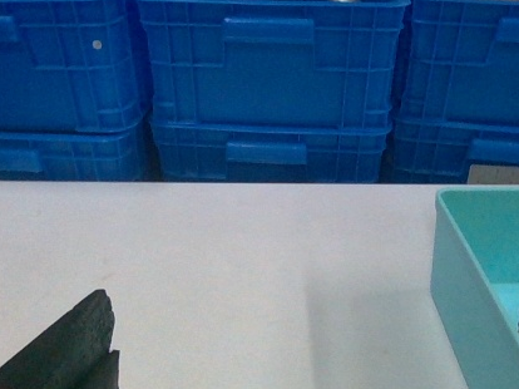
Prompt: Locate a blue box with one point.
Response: (468, 282)

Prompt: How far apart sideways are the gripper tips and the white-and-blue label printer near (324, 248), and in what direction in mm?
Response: I can't answer that: there isn't a white-and-blue label printer in the photo.

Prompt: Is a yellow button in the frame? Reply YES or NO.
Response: NO

